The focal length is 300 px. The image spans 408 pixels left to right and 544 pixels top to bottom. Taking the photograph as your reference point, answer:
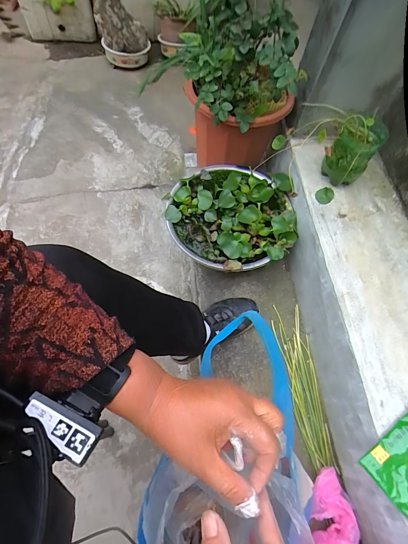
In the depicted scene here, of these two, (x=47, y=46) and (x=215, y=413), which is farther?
(x=47, y=46)

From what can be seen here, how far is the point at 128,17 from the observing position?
133.4 centimetres

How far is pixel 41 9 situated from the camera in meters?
1.44

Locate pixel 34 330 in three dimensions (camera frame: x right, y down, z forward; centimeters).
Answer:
(-14.1, 4.8, 24.5)

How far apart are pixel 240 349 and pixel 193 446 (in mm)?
495

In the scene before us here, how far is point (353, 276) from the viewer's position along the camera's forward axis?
0.65m

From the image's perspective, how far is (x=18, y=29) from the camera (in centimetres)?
161.7

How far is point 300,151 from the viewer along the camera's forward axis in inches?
32.24

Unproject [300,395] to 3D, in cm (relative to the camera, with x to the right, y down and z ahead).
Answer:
(22.5, 28.8, 69.2)

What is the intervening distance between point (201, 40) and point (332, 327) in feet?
2.43

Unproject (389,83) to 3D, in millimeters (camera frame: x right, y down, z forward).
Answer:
(452, -460, 721)

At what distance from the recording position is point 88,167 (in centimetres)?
123.0

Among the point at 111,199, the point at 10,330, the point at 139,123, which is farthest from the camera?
the point at 139,123

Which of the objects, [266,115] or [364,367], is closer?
[364,367]

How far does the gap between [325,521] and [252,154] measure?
2.876 feet

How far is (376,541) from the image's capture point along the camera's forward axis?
542 millimetres

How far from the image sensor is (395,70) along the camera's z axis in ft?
2.28

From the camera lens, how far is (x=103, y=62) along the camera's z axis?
5.174ft

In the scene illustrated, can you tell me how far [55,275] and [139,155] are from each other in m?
1.12

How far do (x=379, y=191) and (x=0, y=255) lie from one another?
0.85 meters

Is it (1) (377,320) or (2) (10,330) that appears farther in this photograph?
(1) (377,320)

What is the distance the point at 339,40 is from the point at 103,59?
139.4 cm

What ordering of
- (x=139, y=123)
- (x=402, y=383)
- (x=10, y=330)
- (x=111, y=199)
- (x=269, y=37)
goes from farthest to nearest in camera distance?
(x=139, y=123)
(x=111, y=199)
(x=269, y=37)
(x=402, y=383)
(x=10, y=330)
